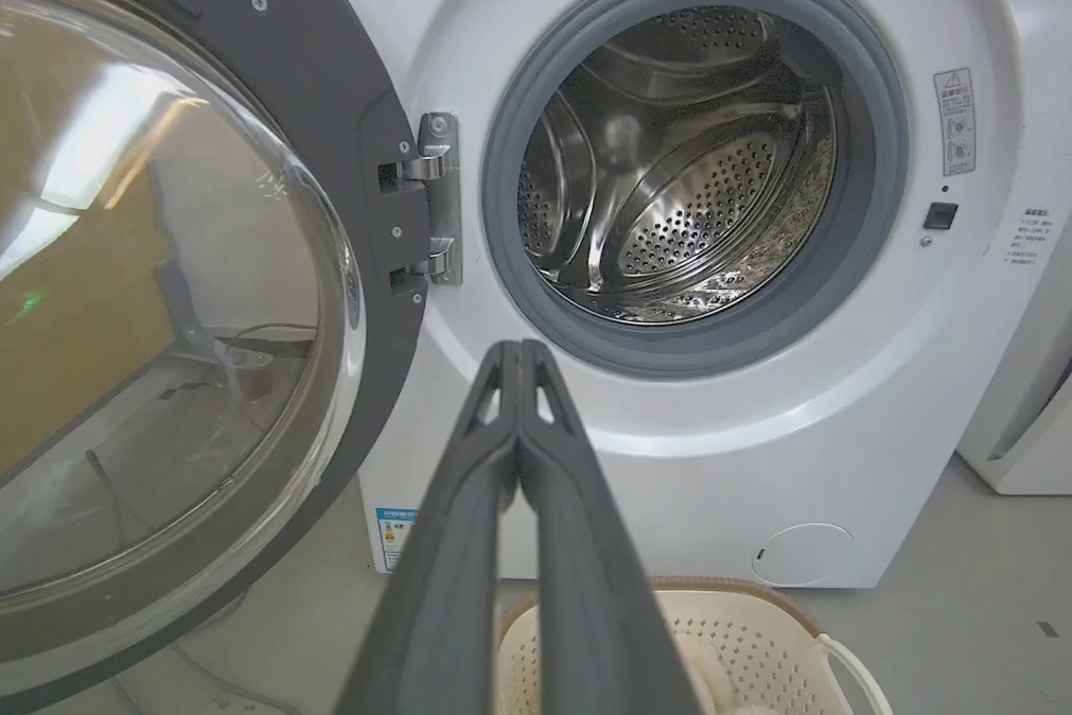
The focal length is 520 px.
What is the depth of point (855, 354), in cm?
47.1
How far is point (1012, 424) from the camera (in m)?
0.746
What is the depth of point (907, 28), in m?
0.348
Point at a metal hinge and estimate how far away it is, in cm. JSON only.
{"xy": [433, 167], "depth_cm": 38.2}
